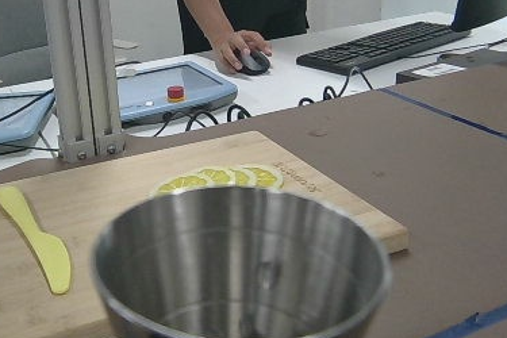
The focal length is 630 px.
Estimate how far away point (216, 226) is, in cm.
13.5
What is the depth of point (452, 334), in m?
0.388
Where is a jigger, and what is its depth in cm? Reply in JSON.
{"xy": [244, 294], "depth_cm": 13.9}
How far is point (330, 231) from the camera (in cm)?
12.6
